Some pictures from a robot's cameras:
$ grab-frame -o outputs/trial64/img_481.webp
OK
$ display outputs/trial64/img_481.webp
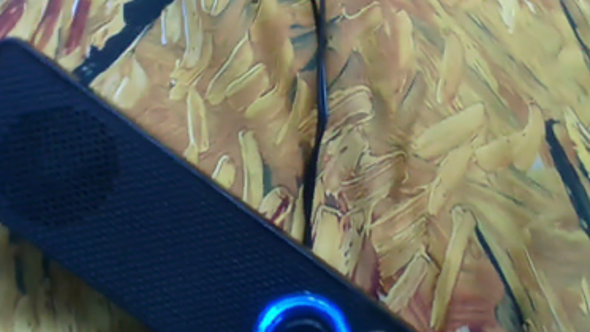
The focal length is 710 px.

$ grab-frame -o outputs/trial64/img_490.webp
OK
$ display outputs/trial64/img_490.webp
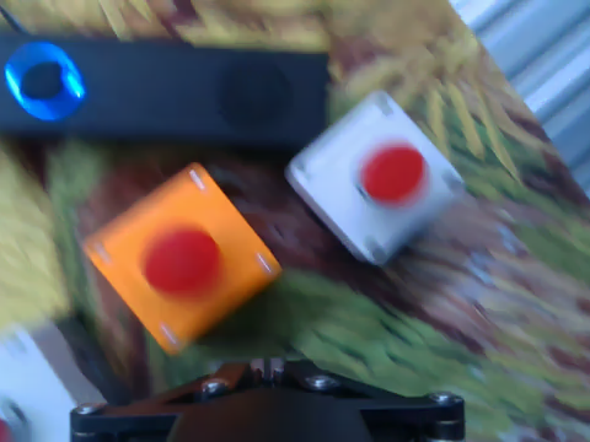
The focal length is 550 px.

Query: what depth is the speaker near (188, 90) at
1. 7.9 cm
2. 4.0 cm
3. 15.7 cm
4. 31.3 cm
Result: 4.
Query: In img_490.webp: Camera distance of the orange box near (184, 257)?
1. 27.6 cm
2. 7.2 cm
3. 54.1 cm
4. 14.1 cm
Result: 1.
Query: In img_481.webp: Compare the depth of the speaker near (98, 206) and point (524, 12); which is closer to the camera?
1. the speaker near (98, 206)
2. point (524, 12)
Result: 1.
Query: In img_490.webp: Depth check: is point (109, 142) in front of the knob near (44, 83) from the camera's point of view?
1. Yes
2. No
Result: 2.
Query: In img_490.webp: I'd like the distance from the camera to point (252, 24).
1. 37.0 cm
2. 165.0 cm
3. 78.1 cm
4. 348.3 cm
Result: 1.
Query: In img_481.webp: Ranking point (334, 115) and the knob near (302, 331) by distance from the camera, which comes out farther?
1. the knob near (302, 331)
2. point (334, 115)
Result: 2.
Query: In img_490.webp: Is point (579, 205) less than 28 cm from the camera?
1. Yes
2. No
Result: 2.
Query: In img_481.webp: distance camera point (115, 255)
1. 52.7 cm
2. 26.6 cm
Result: 2.
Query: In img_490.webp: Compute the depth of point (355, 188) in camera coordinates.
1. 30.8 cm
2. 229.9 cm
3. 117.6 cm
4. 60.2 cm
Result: 1.
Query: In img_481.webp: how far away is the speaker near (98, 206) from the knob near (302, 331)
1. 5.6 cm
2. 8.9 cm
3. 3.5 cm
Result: 2.
